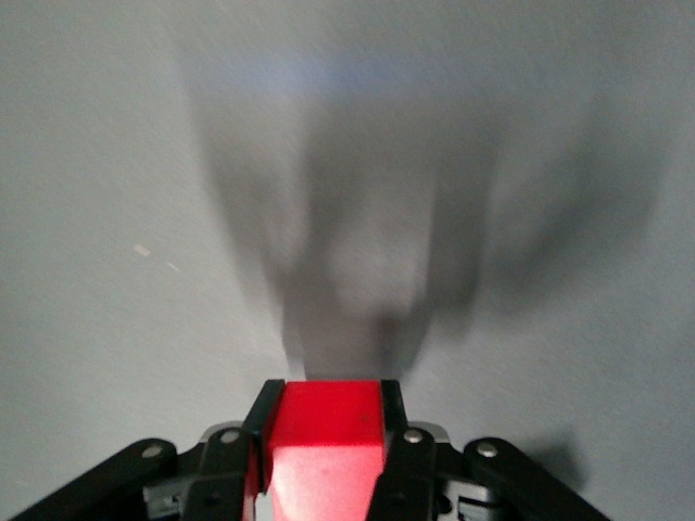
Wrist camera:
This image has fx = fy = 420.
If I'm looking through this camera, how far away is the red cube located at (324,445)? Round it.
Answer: It's roughly 12 centimetres from the lens.
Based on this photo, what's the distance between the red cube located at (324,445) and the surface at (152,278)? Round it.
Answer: Approximately 9 centimetres.
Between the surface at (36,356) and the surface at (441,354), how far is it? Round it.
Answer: roughly 17 centimetres
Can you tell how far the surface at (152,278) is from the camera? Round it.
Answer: 15 centimetres, roughly.
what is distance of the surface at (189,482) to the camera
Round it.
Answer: Close to 10 centimetres.
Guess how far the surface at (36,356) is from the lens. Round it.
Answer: It's 18 centimetres away.
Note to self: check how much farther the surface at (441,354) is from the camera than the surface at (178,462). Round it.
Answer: by 4 centimetres
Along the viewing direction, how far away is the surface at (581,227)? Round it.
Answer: The surface at (581,227) sits about 13 centimetres away.
